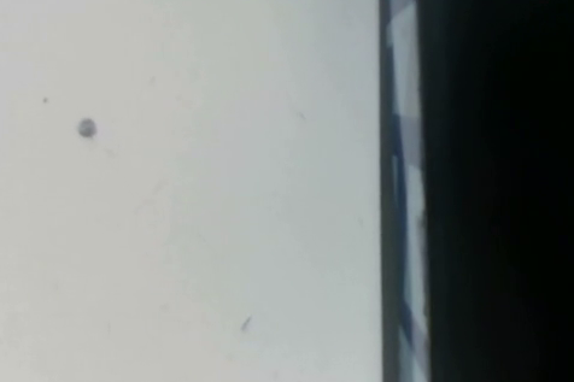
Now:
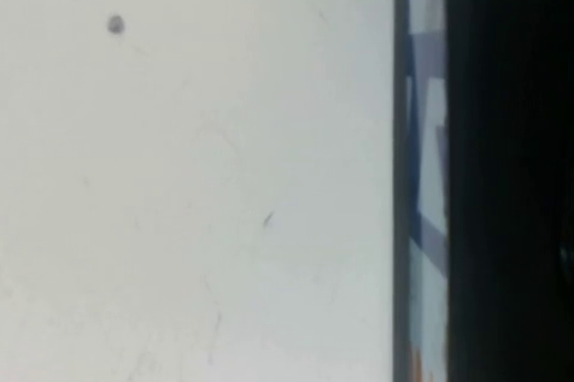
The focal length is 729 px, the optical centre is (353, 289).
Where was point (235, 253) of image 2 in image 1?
[212, 358]
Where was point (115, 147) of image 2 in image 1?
[85, 251]
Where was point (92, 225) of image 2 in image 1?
[61, 331]
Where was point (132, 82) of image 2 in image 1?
[103, 185]
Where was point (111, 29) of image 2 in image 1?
[82, 133]
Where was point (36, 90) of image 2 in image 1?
[4, 195]
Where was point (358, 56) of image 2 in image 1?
[341, 156]
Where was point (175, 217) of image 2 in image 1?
[148, 322]
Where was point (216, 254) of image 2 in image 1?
[191, 360]
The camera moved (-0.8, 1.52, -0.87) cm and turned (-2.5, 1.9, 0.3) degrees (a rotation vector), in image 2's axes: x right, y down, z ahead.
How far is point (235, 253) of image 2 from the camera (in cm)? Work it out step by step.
Match in image 1: (212, 358)
Lens distortion: small
Without the rotation = (212, 358) rotated by (2.5, -1.9, -0.3) degrees = (188, 327)
Shift in y = 327 - 253 = 74 px
Pixels from centre = 327 - 289 = 38 px
Depth = (focal length * move down - pixels from centre * move ahead) / shift = (729 * 1.52 - 38 * (-0.87)) / 74 = (1108.08 - (-33.06)) / 74 = 1141.14 / 74 = 15.4 cm
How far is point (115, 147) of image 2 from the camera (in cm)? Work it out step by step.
Match in image 1: (85, 251)
Lens distortion: small
Without the rotation = (85, 251) rotated by (2.5, -1.9, -0.3) degrees = (56, 220)
Shift in y = 220 - 147 = 73 px
Pixels from centre = 220 - 289 = -69 px
Depth = (focal length * move down - pixels from centre * move ahead) / shift = (729 * 1.52 - (-69) * (-0.87)) / 73 = (1108.08 - 60.03) / 73 = 1048.05 / 73 = 14.4 cm
